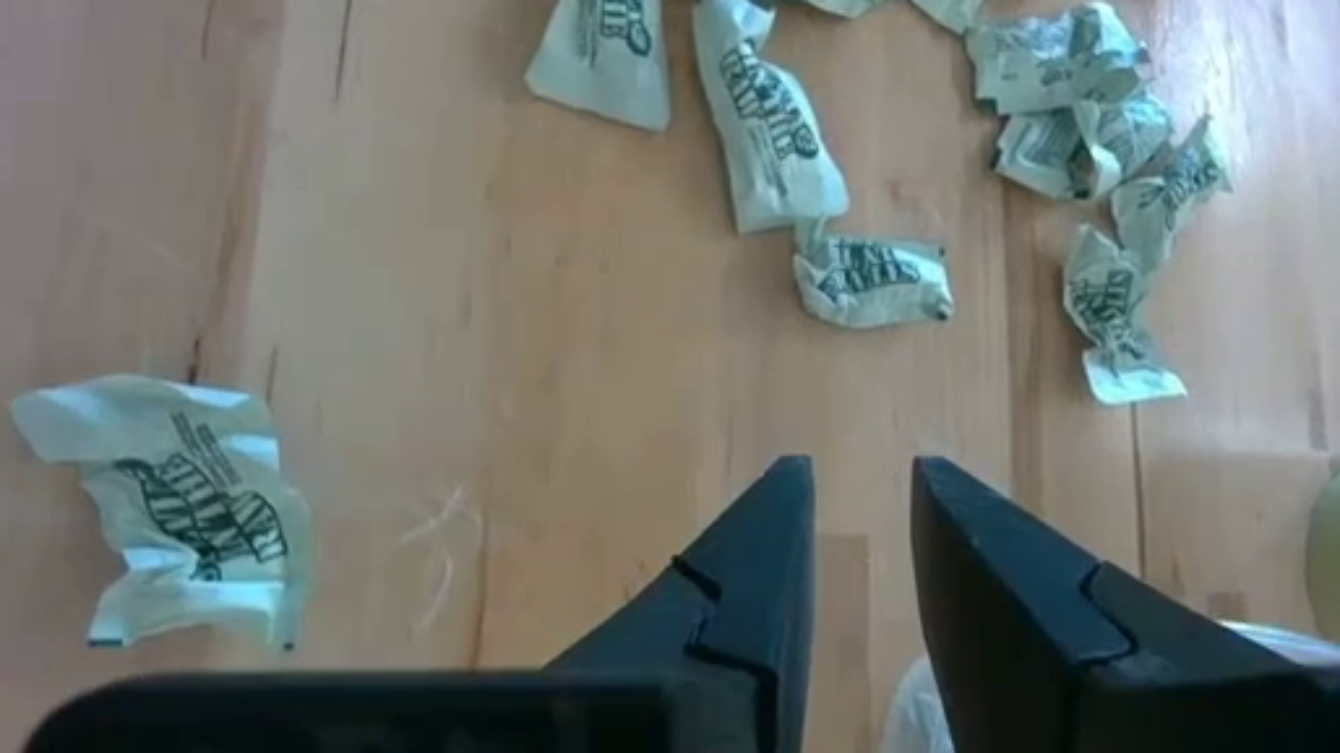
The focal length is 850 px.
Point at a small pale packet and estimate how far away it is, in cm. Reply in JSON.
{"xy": [207, 519], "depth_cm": 15.0}
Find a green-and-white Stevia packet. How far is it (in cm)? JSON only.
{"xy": [1104, 293], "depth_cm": 24.1}
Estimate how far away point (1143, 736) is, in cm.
5.4
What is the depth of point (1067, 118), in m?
0.245
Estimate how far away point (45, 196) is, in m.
0.149
